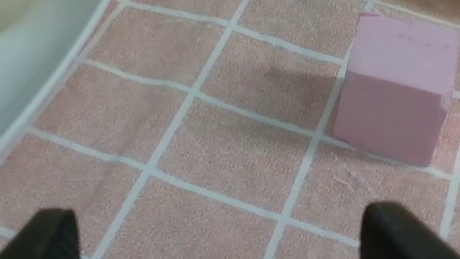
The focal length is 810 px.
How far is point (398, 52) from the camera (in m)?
0.276
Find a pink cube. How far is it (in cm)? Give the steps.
Location: (397, 91)
Edge pixels: (381, 154), (415, 20)
Apparent size = √((415 − 381)² + (154 − 20)²) = 138 px
True size ≈ 4.9 cm
Depth = focal length × true size / apparent size = 810 × 4.9 / 138 = 28.8 cm
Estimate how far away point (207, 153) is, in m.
0.284
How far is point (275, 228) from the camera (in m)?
0.262
